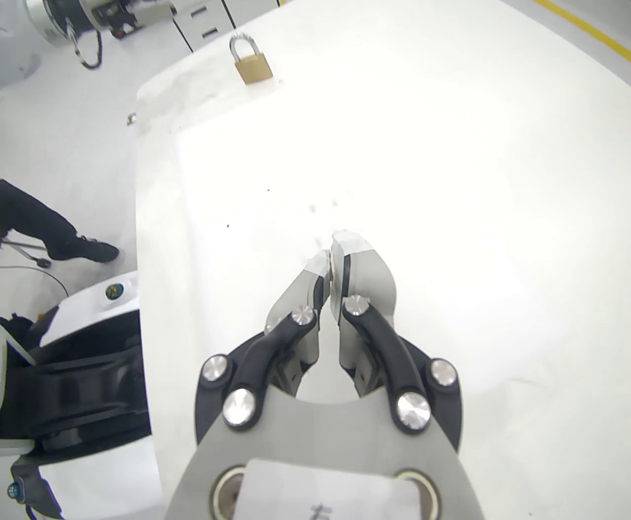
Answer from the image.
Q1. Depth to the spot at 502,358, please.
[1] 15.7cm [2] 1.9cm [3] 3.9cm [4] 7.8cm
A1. 1

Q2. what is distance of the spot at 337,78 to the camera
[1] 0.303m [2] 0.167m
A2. 1

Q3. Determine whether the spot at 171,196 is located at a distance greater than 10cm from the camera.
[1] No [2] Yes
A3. 2

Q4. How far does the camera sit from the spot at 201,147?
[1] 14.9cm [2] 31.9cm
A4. 2

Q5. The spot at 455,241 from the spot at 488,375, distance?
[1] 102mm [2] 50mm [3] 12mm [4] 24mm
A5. 1

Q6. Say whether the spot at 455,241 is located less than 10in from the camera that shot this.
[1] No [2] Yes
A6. 2

